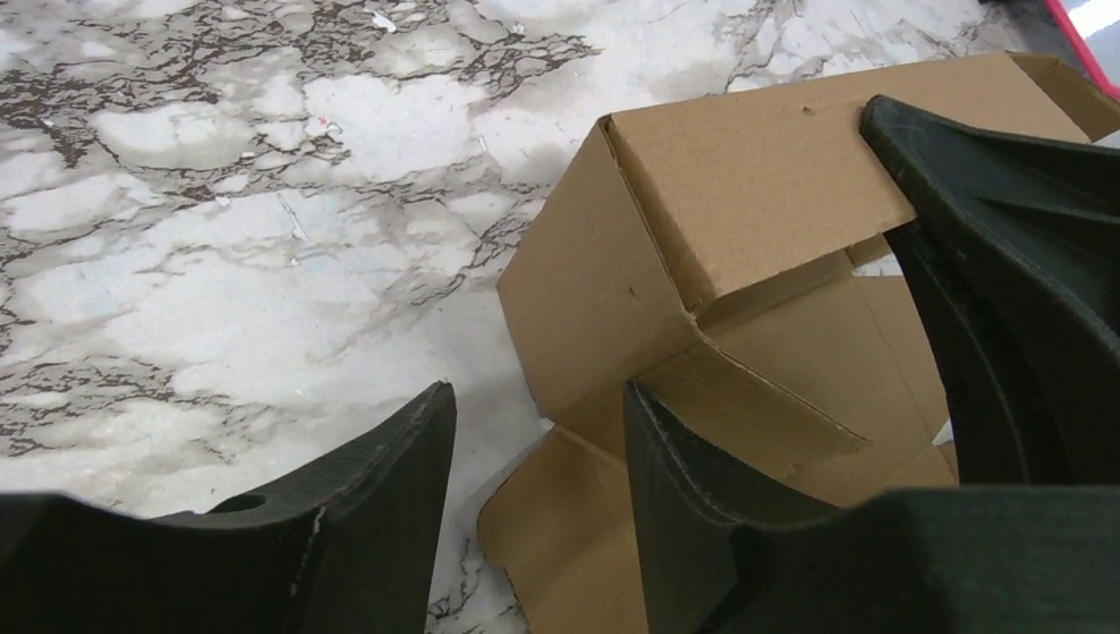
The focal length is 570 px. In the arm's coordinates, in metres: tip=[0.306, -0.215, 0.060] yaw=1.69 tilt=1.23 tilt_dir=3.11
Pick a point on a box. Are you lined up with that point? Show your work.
Box: at (678, 284)
Spot straight below the gripper: (488, 421)
Gap right in the image ≈ 0.015 m
Gap up in the image ≈ 0.017 m
Image right, in the arm's axes = (cos(yaw), sin(yaw)) = (cos(1.69), sin(1.69)) = (-0.119, 0.993)
Image up, in the arm's axes = (-sin(yaw), cos(yaw)) = (-0.993, -0.119)
Move = gap right × image right + gap up × image up = 0.015 × (-0.119, 0.993) + 0.017 × (-0.993, -0.119) = (-0.019, 0.013) m
New position = tip + move = (0.306, -0.215) + (-0.019, 0.013) = (0.287, -0.202) m
Length of the move = √((-0.019)² + 0.013²) = 0.023 m
Lined up (within 0.02 m)? 0.023 ≥ 0.02, so no
